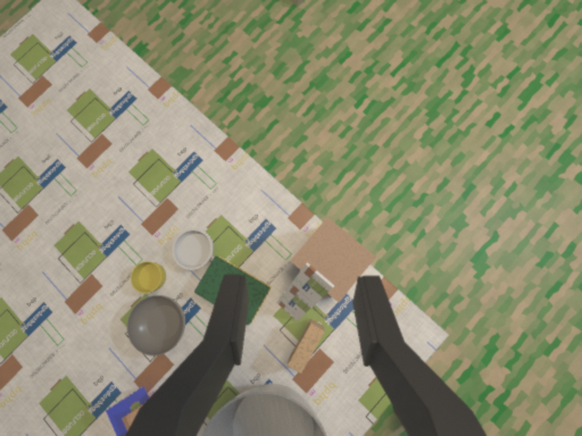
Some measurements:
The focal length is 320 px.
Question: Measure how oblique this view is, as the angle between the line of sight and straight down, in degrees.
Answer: 10

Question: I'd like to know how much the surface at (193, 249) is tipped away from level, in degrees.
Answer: 0

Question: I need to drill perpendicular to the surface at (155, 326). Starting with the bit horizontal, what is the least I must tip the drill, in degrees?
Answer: 90

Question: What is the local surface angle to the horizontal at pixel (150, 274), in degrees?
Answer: 0

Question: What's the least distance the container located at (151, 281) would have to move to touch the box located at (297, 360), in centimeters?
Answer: 23.2

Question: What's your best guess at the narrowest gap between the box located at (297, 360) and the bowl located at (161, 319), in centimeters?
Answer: 16.4

